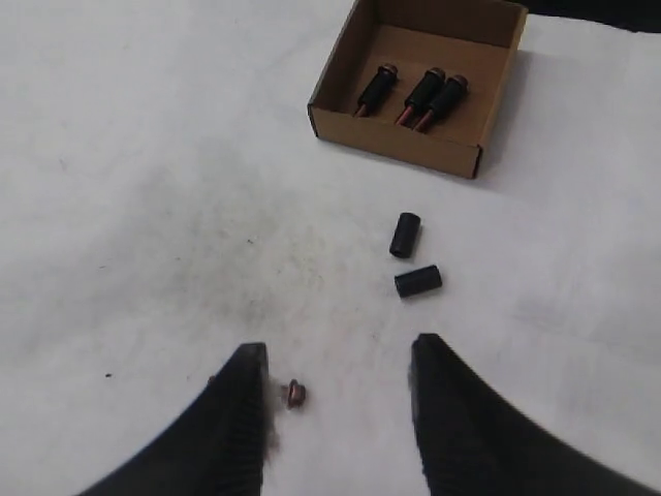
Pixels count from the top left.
Query: Camera-to-pixel x=279, y=359 range, in centimeters? No need to be exact. Digits only.
Result: 38
Query: Which sits in front relative to the camera, pixel x=161, y=350 or pixel x=443, y=460?
Result: pixel x=443, y=460
Query: depth of pixel x=33, y=284
(Unit: centimeters) No need to be exact. Digits only.
Result: 42
Query: Ranking pixel x=527, y=181 and pixel x=470, y=440 by distance from the camera, which comes out farther?
Result: pixel x=527, y=181
Query: Say the depth of pixel x=169, y=342. (Unit: centimeters) No need to be exact. Digits only.
Result: 39
Query: How far is pixel x=33, y=284 located from pixel x=279, y=359, in centimeters? No need to be exact. Digits only.
Result: 22
